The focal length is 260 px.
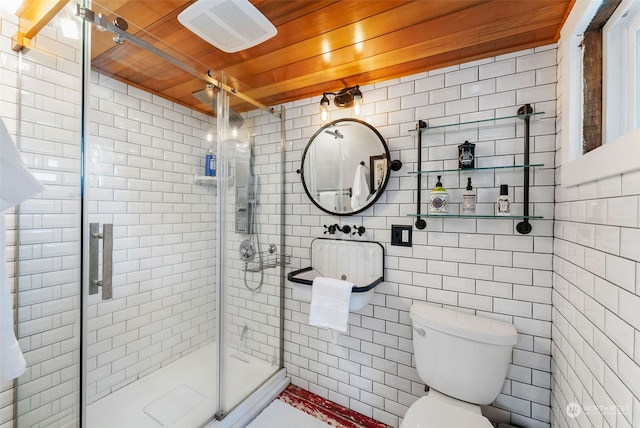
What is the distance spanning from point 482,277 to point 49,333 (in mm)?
2248

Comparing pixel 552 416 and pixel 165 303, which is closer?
pixel 552 416

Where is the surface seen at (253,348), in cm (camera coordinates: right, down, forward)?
(-53, 106, 205)

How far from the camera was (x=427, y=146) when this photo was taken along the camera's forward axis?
1.58m

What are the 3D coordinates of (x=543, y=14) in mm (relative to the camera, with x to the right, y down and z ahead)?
(968, -864, 1125)

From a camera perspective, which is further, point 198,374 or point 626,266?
point 198,374

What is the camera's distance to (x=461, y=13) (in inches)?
45.4

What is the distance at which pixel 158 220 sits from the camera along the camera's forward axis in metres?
1.96

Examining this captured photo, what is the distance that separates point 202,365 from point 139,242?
3.37ft

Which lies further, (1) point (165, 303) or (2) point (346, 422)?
(1) point (165, 303)

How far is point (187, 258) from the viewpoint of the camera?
2.07 metres

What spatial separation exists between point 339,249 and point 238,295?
832mm

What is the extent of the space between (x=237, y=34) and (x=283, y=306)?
1.85 metres

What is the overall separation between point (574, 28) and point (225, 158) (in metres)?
1.91

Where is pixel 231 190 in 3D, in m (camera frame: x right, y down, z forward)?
(-0.64, -0.17, 1.88)

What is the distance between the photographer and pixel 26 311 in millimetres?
1304

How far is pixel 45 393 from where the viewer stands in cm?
127

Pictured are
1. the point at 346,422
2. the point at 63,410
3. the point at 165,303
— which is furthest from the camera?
the point at 165,303

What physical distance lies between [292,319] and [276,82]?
1.80 metres

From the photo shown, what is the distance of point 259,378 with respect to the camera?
1.98 m

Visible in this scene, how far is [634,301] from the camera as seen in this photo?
68 cm

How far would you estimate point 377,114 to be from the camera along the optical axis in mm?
1737

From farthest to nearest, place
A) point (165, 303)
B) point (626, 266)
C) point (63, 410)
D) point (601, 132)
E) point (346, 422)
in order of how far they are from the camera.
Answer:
point (165, 303)
point (346, 422)
point (63, 410)
point (601, 132)
point (626, 266)
